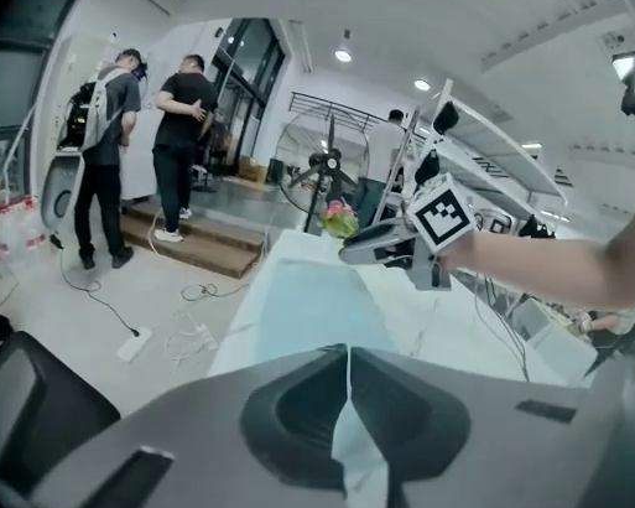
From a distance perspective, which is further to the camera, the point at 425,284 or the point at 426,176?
the point at 426,176

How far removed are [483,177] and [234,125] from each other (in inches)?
213.42

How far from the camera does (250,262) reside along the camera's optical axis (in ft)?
5.430

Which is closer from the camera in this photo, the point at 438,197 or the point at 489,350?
the point at 438,197

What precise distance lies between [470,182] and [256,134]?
6.285m

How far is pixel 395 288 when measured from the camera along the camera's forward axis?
42.6cm

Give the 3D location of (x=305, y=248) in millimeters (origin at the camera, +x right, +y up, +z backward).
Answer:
(-33, 15, -503)

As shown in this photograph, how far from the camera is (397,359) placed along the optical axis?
82mm

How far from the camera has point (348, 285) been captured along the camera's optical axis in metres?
0.377

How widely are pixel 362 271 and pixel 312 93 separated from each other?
789.4cm

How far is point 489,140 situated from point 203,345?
2.651m

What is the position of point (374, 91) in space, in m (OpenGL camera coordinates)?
(1.820, 5.891, -5.293)

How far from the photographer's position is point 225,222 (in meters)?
2.007

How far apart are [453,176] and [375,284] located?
1.932 m

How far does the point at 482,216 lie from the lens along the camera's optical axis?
1424 mm

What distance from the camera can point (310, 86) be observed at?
18.354 ft

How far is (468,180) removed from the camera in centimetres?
139.1

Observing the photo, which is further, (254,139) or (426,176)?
(254,139)

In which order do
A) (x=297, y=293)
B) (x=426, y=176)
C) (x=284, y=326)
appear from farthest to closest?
(x=426, y=176)
(x=297, y=293)
(x=284, y=326)

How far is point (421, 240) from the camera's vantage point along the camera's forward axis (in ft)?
0.686

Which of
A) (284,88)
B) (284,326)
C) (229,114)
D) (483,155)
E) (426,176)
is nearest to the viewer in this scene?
(284,326)

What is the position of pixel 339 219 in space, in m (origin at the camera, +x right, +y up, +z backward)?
(0.051, 0.080, -0.432)

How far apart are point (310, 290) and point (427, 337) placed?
22.5cm
